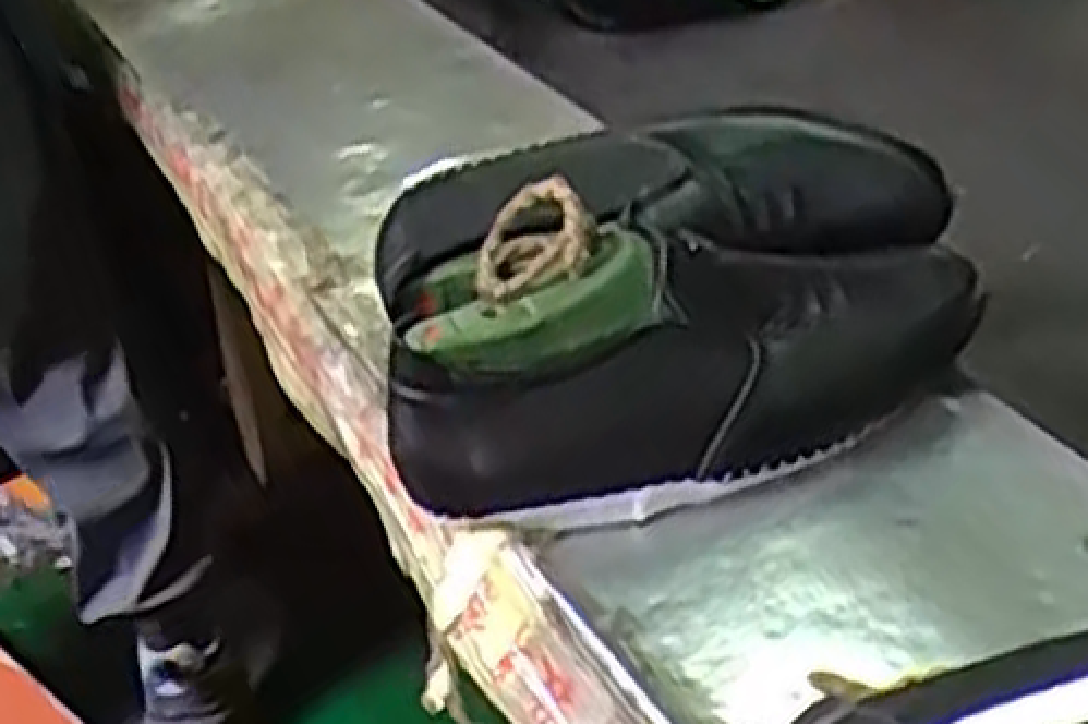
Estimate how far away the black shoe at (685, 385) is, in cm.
61.7
